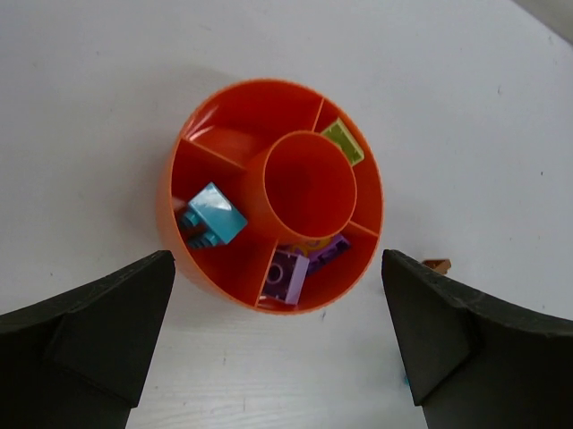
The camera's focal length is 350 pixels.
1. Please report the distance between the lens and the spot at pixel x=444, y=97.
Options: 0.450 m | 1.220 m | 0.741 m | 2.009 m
0.450 m
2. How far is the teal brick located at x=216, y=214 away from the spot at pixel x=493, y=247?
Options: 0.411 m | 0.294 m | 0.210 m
0.411 m
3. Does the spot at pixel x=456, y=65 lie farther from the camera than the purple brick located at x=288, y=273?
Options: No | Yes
Yes
